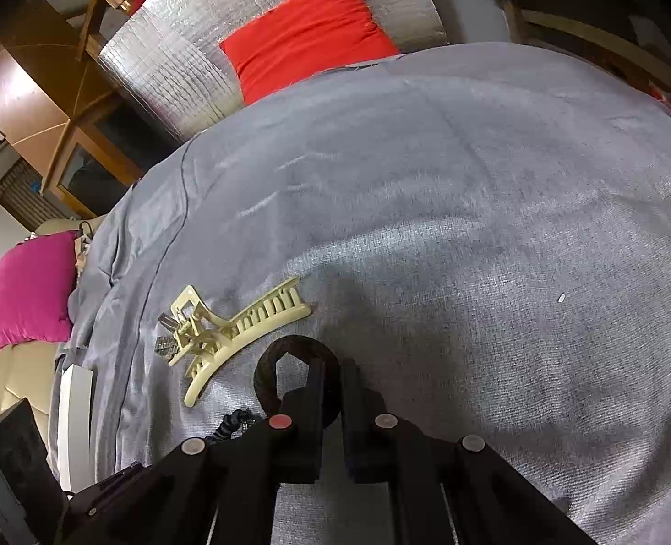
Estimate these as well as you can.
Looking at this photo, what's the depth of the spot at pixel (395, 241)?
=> 16.8 cm
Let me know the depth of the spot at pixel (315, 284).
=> 17.5 cm
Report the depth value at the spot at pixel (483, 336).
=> 11.8 cm
